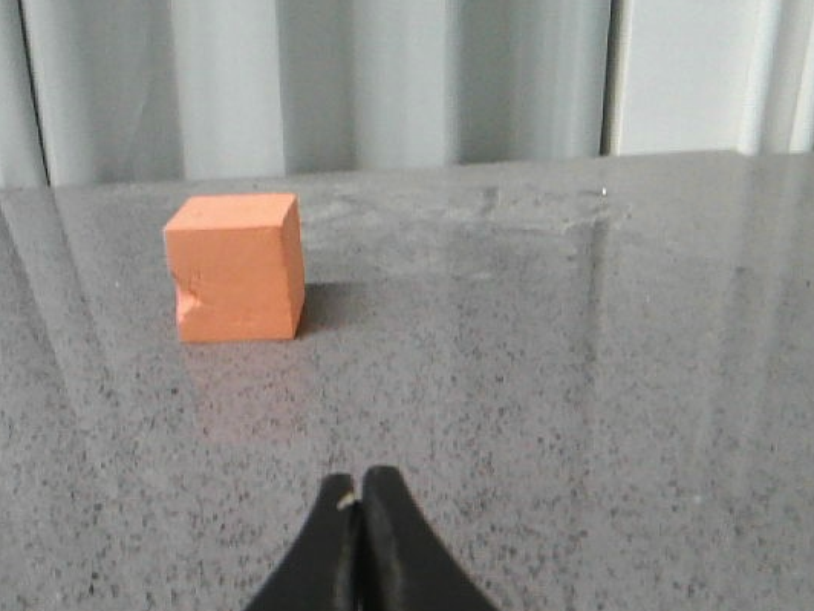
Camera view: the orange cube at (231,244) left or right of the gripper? The orange cube at (231,244)? left.
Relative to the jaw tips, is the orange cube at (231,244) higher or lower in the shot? In the shot, the orange cube at (231,244) appears higher than the jaw tips.
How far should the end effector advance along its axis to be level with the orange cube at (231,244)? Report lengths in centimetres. The orange cube at (231,244) is 26.2 centimetres ahead.
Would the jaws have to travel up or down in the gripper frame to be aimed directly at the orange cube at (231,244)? Go down.
